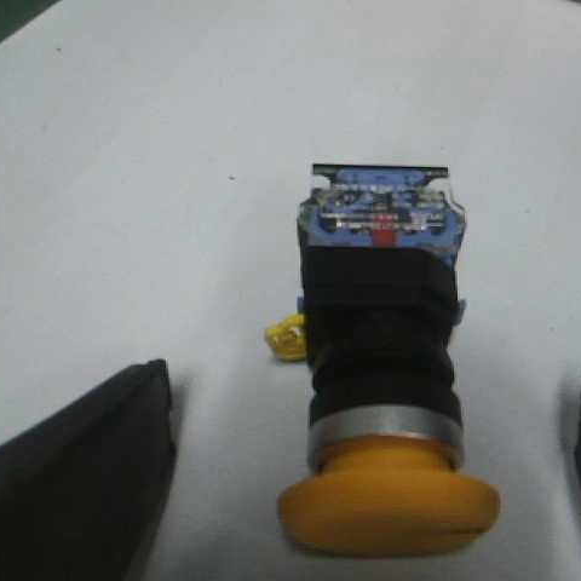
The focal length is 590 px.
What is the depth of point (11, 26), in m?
0.196
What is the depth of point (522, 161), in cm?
18.1
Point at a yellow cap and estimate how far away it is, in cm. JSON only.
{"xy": [387, 496], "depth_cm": 9.2}
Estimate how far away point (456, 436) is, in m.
0.105
